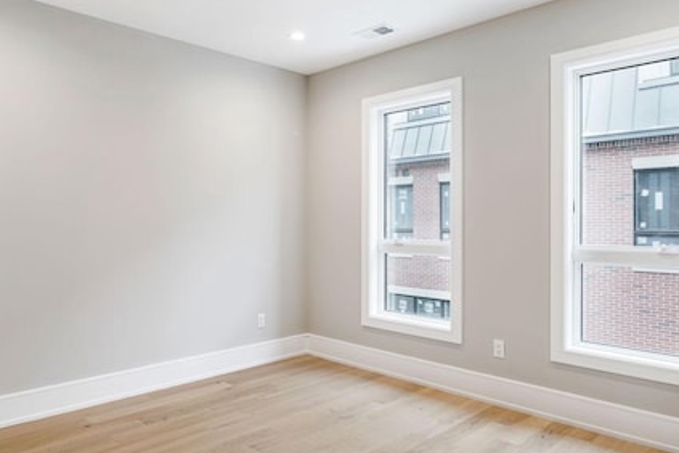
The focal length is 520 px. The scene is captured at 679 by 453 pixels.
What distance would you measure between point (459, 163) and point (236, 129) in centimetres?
187

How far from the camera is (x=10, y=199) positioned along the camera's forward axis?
10.0ft

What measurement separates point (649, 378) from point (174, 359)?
3.16 meters

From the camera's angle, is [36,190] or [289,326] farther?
[289,326]

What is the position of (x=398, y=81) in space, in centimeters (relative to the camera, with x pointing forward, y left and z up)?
(431, -47, 119)

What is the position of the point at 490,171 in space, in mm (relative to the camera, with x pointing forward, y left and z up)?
(3768, -1052, 391)

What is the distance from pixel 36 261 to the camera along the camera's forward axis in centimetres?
317

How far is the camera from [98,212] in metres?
3.48

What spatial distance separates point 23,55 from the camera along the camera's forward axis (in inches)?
123

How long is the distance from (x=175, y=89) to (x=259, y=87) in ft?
2.83

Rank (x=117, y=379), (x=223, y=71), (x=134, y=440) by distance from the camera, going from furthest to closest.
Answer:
(x=223, y=71), (x=117, y=379), (x=134, y=440)

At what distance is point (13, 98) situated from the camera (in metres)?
3.08

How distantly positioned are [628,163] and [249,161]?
2.81 m

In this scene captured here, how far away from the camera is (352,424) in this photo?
128 inches

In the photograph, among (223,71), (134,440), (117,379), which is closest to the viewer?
(134,440)

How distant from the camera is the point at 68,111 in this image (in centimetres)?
333

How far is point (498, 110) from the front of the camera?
12.2 feet

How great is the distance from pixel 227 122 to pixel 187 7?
3.66ft

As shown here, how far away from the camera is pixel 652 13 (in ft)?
10.2

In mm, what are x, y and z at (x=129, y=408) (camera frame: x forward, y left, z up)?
(3394, 1438, -1242)

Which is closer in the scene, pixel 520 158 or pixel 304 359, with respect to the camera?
pixel 520 158

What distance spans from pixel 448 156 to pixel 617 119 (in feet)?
3.84

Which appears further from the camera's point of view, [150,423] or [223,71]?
[223,71]
